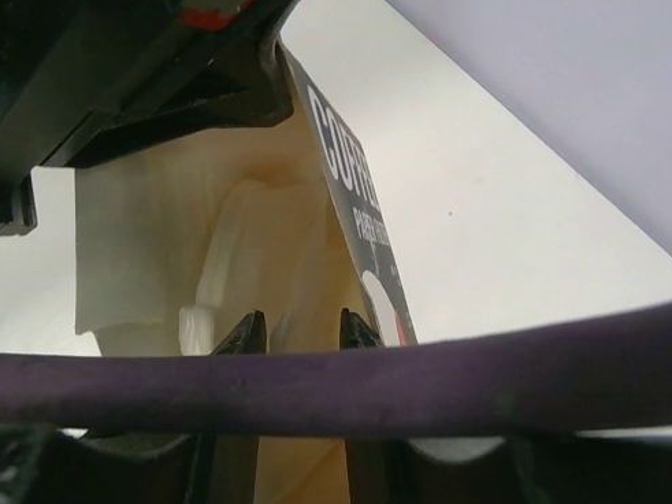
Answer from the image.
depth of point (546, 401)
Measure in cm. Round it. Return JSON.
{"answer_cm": 6}
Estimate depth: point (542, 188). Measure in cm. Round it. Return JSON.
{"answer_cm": 59}
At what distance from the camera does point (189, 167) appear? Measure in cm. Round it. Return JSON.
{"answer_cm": 18}
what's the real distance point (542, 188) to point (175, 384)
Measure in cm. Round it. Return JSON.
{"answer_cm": 58}
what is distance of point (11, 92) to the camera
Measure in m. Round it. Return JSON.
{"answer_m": 0.07}
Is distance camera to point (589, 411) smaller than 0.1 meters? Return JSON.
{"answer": true}
